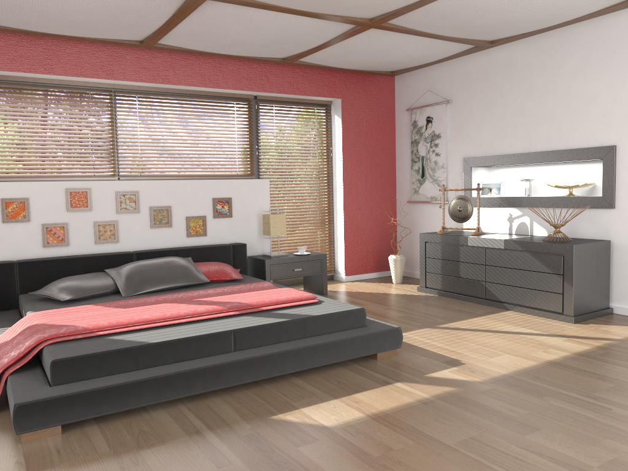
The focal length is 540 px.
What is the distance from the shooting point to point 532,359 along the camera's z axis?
3349 millimetres

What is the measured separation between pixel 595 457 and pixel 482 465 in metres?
0.46

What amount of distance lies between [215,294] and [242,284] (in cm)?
57

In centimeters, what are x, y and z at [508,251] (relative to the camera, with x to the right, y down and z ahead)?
(166, 13, 466)

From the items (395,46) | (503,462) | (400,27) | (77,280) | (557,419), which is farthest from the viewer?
(395,46)

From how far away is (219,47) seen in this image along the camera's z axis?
187 inches

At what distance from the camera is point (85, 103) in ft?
16.4

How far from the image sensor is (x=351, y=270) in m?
6.40

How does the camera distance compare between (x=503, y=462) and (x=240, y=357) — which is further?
(x=240, y=357)

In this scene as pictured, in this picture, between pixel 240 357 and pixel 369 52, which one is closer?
pixel 240 357

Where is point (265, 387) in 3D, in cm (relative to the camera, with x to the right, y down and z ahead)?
(-26, 83, 298)

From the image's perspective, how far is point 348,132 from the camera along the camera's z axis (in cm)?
626

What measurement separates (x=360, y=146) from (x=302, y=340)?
362cm

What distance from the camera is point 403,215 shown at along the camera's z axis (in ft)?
21.7

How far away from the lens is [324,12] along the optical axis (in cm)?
399

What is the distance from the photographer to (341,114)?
620cm

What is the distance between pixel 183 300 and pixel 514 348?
225cm

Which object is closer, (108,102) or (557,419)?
(557,419)

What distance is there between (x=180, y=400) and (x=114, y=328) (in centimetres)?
57

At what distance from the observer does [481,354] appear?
3460mm

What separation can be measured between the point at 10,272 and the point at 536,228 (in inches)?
179

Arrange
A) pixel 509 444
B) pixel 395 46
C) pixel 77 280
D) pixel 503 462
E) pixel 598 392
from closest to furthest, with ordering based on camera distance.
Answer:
1. pixel 503 462
2. pixel 509 444
3. pixel 598 392
4. pixel 77 280
5. pixel 395 46

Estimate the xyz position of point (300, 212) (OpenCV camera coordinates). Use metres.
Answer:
(-0.16, -0.26, 6.26)
